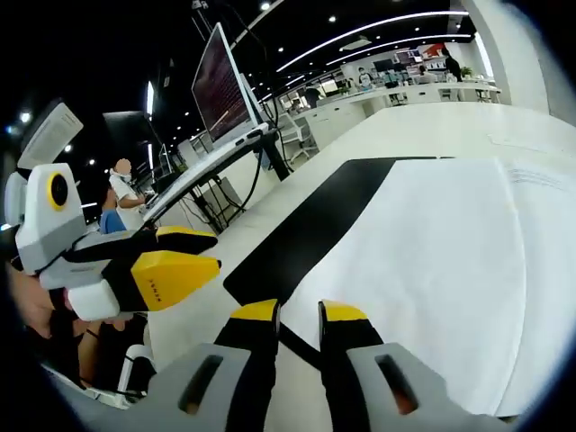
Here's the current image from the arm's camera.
- What distance is the spot at [369, 315] from the camera at, in mm? Answer in JSON.
- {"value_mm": 113}
- How far is the spot at [238, 105] from where the picture was taken, in mm? Answer in JSON.
- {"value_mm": 288}
- Would you say the spot at [180, 308] lies more than 90 mm from where the camera is? Answer in JSON.
- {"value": true}
- Which is closest to the camera between the spot at [281, 226] and the spot at [421, 116]? Answer in JSON.
- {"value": "spot at [281, 226]"}
- What's the depth of the spot at [274, 225] in this frame, in mm? Answer in JSON.
- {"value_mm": 281}
- How far is the spot at [157, 212] from where the picture was taken, in mm? Answer in JSON.
- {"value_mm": 236}
- How far are the spot at [180, 308] and the spot at [281, 226] from each other, in mm? Answer in JSON.
- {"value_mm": 193}
